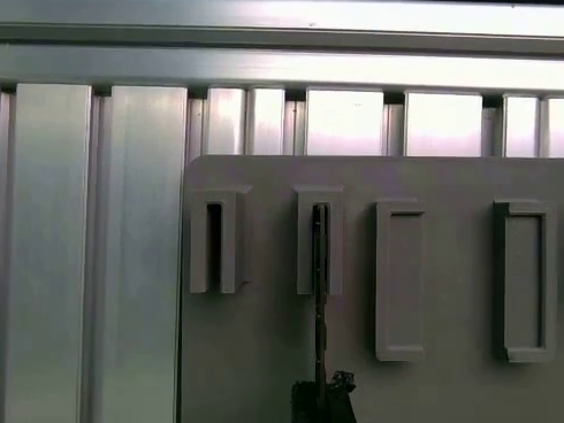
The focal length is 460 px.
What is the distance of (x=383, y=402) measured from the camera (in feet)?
0.581

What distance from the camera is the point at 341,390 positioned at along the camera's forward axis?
153 mm

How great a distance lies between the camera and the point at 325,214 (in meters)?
0.162

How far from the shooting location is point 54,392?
0.612 feet

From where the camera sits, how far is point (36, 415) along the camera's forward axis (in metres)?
0.187

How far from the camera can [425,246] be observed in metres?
0.176

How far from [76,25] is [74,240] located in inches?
3.47

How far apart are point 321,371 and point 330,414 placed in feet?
0.067

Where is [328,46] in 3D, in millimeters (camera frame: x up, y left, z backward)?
(67, -19, -184)

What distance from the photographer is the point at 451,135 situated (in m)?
0.182

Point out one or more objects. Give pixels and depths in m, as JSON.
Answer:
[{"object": "grey fixture", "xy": [451, 283], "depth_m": 0.176}]

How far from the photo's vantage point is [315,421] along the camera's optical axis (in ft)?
0.440

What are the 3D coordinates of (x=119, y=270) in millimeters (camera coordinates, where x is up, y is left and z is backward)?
(-24, 66, -185)

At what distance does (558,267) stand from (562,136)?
0.053 meters

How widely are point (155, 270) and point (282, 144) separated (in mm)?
72
